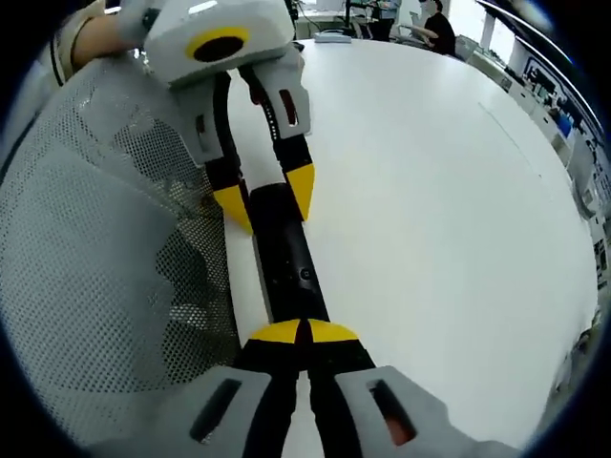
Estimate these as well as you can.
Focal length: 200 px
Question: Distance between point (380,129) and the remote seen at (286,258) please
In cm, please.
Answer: 19.8

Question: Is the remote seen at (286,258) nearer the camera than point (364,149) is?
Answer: Yes.

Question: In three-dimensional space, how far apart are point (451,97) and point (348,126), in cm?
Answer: 30.1

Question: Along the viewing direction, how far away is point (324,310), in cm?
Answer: 13.4

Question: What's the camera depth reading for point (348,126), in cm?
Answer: 22.3

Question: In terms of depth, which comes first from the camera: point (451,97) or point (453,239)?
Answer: point (453,239)

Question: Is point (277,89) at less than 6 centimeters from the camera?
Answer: No.

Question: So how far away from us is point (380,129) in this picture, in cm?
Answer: 21.9

